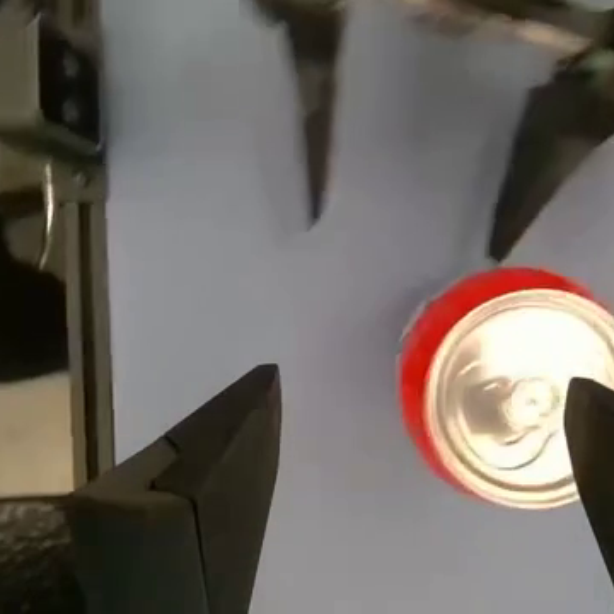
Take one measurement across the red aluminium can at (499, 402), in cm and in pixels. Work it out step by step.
Physical span ≈ 5.8 cm
Edges: (445, 480), (581, 287)
Span in the image = √((581 - 445)² + (480 - 287)²) = 236 px
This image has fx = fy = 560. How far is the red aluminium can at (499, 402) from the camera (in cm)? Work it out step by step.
Distance from the camera = focal length × physical span / span in the image = 560 × 5.8 / 236 = 13.8 cm
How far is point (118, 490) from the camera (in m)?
0.061
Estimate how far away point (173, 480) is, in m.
0.063
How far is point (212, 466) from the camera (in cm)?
6.7
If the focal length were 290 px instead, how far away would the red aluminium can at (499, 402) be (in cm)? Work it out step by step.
Distance from the camera = focal length × physical span / span in the image = 290 × 5.8 / 236 = 7.1 cm
